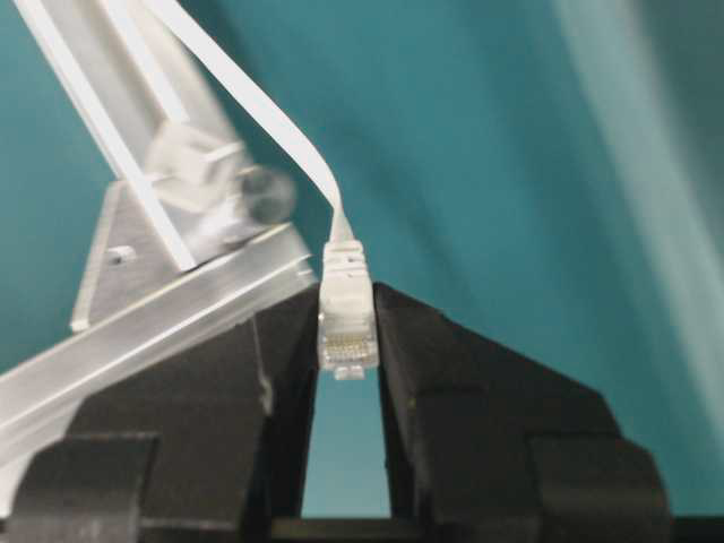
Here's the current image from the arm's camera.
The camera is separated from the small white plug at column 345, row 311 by 14.3 cm.
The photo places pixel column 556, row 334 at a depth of 21.7 cm.
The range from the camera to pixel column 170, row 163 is 13.9 cm.
